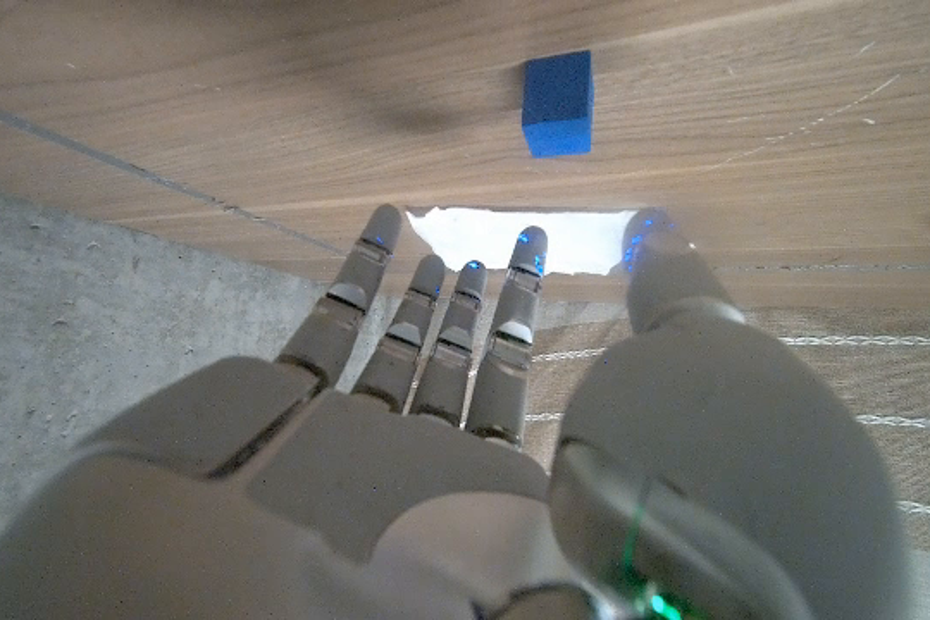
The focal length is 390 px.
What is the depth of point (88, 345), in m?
0.451
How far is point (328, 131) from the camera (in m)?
0.216
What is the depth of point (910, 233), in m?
0.291
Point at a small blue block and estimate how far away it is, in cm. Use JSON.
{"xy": [557, 111], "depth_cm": 14.6}
